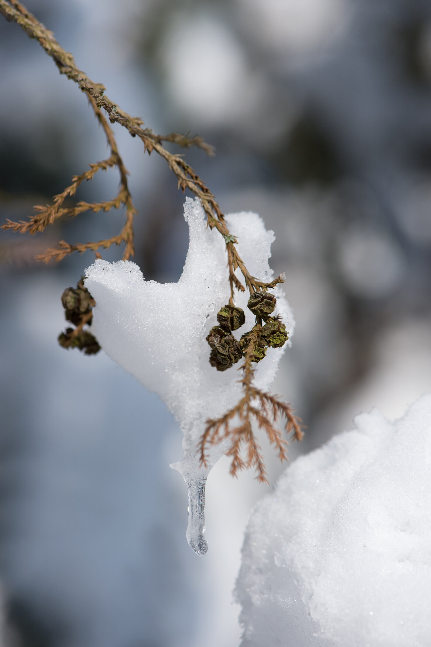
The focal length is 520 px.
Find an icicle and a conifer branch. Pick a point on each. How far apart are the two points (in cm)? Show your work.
Icicle: pixel (198, 493), depth: about 20.6 cm
Conifer branch: pixel (244, 421), depth: about 16.0 cm
Difference in the image plane: about 4.0 cm
Depth difference = 20.6 - 16.0 = 4.6 cm
Straight-line distance = sqrt(difference in the image plane^2 + depth difference^2) = sqrt(4.0^2 + 4.6^2) = 6.1 cm
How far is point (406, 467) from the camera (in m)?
0.21
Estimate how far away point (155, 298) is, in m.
0.19
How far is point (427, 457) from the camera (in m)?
0.21
